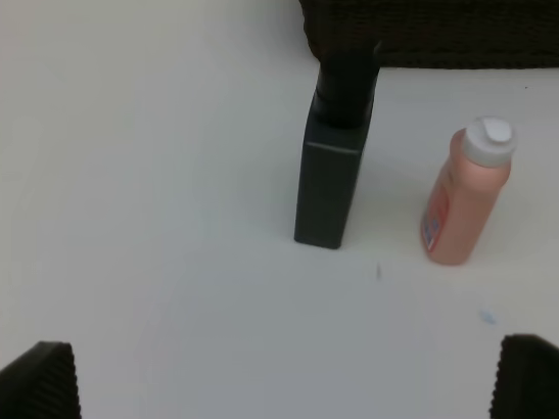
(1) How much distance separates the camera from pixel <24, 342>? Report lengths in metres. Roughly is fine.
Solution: 0.39 metres, roughly.
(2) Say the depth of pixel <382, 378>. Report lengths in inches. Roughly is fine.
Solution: Around 15 inches.
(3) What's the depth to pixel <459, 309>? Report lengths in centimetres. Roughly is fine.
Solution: The depth is 42 centimetres.
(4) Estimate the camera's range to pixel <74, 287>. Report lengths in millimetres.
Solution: Roughly 415 millimetres from the viewpoint.
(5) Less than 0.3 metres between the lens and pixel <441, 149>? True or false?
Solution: false
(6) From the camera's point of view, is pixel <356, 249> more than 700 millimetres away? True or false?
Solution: false
